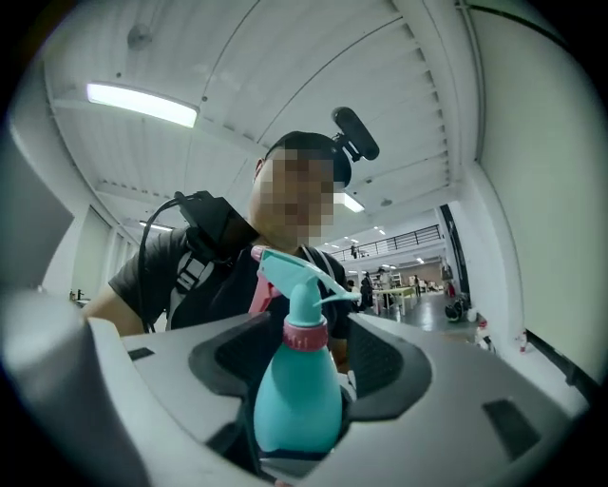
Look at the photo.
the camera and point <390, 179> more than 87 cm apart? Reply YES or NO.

YES

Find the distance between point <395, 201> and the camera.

approx. 266.5 cm

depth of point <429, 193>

approx. 227.7 cm

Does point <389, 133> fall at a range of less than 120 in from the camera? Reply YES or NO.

YES

